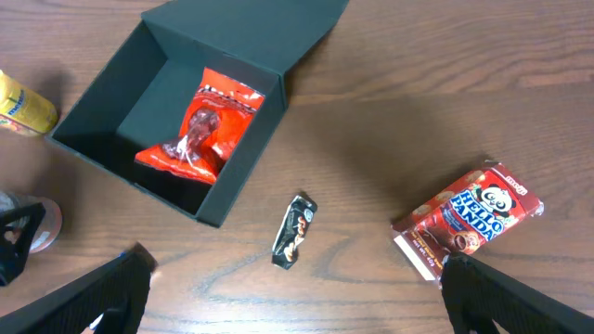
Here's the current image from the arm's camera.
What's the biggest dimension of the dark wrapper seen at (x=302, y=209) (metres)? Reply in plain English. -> Taking its longest dimension, the dark wrapper seen at (x=302, y=209) measures about 0.081 metres.
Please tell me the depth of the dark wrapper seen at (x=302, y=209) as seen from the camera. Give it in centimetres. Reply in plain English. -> The dark wrapper seen at (x=302, y=209) lies at roughly 34.9 centimetres from the camera.
